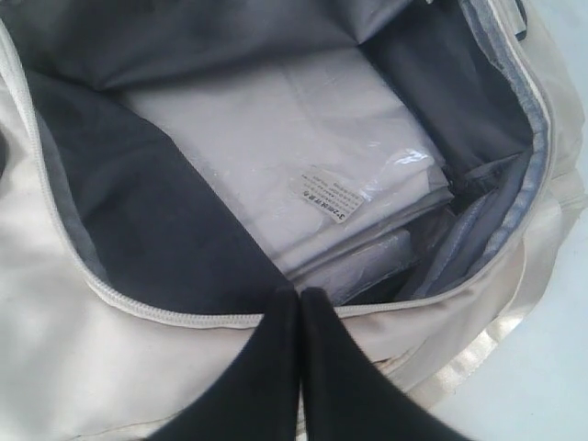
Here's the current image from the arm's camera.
For the surface at [277, 349] and the printed label near [329, 198], whose distance to the camera is larger?
Answer: The printed label near [329, 198]
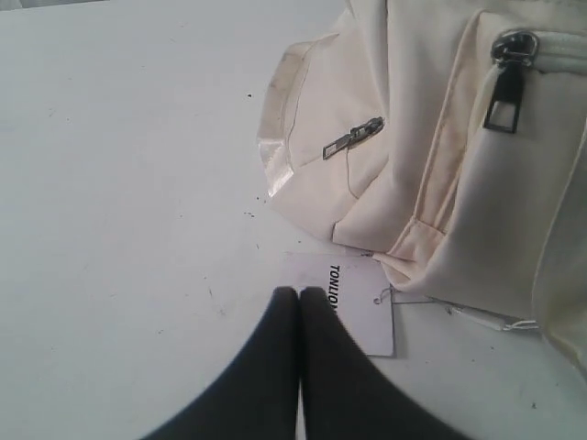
For the white paper label near [354, 307] and the surface at [288, 401], whose distance to the camera is larger?
Answer: The white paper label near [354, 307]
